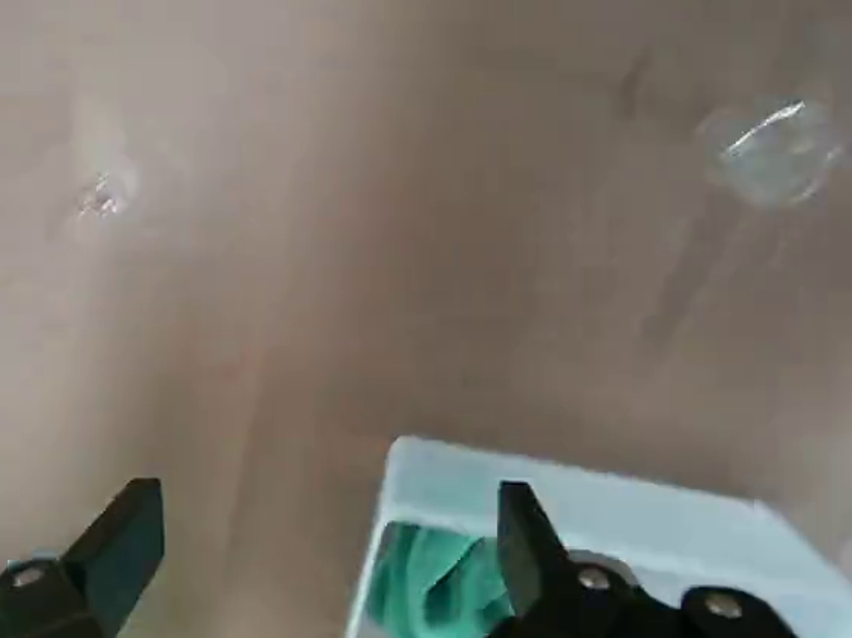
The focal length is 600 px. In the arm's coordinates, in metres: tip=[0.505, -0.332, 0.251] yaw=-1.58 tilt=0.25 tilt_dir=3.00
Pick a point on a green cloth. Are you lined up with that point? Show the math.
Green cloth: at (439, 597)
Spot straight below the gripper: (371, 235)
Error right in the image ≈ 0.053 m
Error up in the image ≈ -0.273 m
Image right, in the arm's axes = (cos(yaw), sin(yaw)) = (cos(-1.58), sin(-1.58)) = (-0.009, -1.000)
Image up, in the arm's axes = (-sin(yaw), cos(yaw)) = (1.000, -0.009)
Move = error right × image right + error up × image up = 0.053 × (-0.009, -1.000) + (-0.273) × (1.000, -0.009) = (-0.273, -0.051) m
Goal = tip + move = (0.505, -0.332) + (-0.273, -0.051) = (0.232, -0.383) m
Length of the move = √((-0.273)² + (-0.051)²) = 0.278 m
Lined up (within 0.02 m)? 0.278 ≥ 0.02, so no
